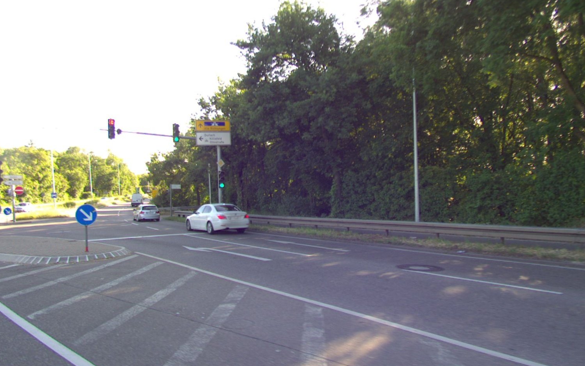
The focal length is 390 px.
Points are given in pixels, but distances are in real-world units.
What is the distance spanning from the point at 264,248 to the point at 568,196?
384 inches

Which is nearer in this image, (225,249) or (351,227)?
(225,249)

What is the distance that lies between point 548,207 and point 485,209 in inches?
87.5

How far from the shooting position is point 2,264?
10.3m

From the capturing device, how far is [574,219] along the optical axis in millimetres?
12585

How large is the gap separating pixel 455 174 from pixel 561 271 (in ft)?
27.0

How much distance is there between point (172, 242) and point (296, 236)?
17.2 feet

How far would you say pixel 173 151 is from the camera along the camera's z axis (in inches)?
1928

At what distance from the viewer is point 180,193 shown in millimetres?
47217

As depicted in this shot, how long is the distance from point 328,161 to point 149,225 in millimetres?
15404

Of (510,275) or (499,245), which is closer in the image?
(510,275)

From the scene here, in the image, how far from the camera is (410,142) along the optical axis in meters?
17.9

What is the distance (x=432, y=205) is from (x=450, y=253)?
5449 millimetres

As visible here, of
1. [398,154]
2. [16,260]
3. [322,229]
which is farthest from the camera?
[398,154]

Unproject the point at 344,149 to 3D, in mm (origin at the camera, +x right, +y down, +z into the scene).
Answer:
(2699, -1705, 20602)

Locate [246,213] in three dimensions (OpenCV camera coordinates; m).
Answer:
(-2.07, 1.31, 17.29)

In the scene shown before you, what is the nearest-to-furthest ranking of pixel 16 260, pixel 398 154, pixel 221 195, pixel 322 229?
1. pixel 16 260
2. pixel 322 229
3. pixel 398 154
4. pixel 221 195

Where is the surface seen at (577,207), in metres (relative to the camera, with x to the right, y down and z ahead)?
(8.83, 0.74, 12.31)

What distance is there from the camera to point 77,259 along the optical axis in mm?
10105

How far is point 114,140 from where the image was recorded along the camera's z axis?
22270mm

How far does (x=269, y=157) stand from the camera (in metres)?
24.1

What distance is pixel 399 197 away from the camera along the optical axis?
17521 mm

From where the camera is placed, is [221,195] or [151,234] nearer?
[151,234]
